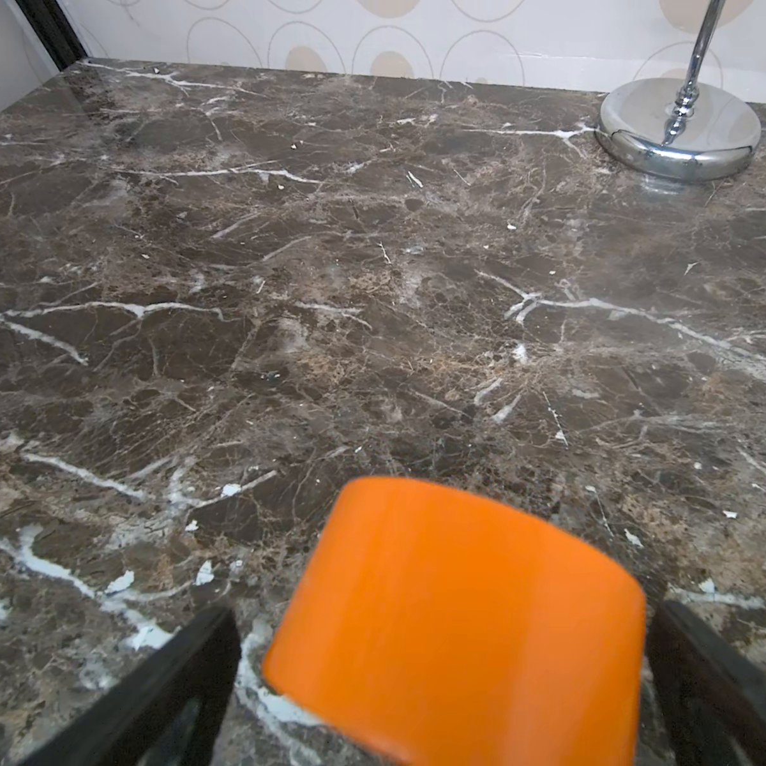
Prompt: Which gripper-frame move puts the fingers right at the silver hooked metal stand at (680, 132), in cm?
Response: Right: 21 cm / up: 10 cm / forward: 38 cm

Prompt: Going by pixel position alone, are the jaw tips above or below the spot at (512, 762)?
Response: Above

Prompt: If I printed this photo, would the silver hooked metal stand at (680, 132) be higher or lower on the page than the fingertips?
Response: Higher

